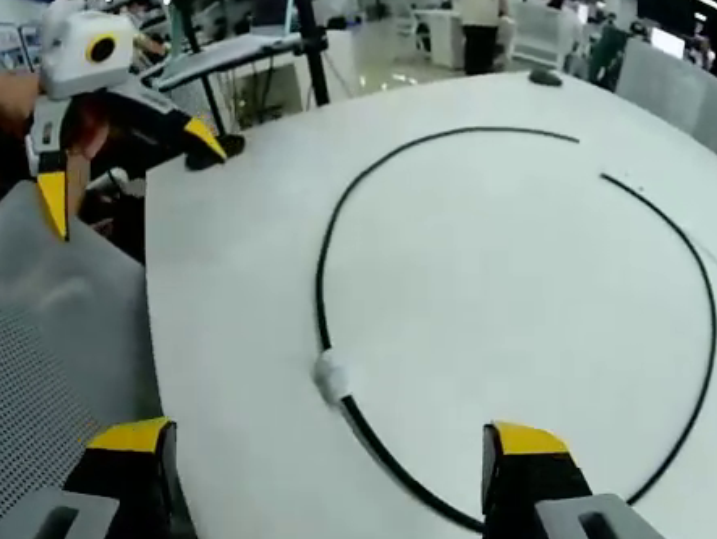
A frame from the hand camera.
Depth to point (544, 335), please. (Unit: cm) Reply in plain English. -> The distance between the lens and point (544, 335) is 22.5 centimeters.
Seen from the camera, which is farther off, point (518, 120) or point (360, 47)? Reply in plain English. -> Comparing point (360, 47) and point (518, 120), the more distant object is point (360, 47).
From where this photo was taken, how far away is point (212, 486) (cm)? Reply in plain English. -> As far as I can tell, point (212, 486) is 16.2 centimeters from the camera.
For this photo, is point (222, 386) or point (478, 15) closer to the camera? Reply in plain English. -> Measured from the camera, the closer of point (222, 386) and point (478, 15) is point (222, 386).
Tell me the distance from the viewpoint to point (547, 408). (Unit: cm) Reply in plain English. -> As far as I can tell, point (547, 408) is 18.6 centimeters from the camera.
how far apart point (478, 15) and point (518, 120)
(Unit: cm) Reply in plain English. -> A straight line from point (478, 15) to point (518, 120) would be 322.8 centimeters long.
